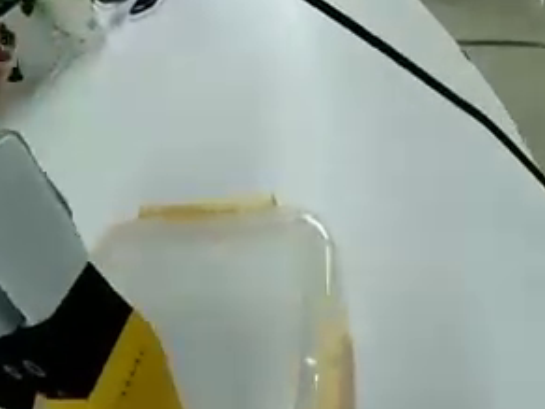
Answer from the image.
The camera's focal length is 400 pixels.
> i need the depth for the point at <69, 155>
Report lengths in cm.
~36.0 cm
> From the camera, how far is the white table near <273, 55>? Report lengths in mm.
~380 mm
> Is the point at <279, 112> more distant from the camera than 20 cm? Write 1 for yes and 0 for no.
1
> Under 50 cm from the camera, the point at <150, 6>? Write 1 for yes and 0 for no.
0
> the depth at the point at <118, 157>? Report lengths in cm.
~33.3 cm
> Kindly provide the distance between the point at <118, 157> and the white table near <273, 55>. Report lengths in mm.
~180 mm
